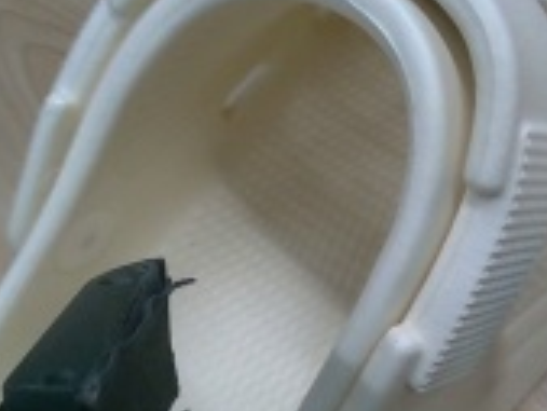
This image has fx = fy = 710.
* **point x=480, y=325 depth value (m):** 0.101
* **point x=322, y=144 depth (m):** 0.206
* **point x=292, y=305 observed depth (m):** 0.183
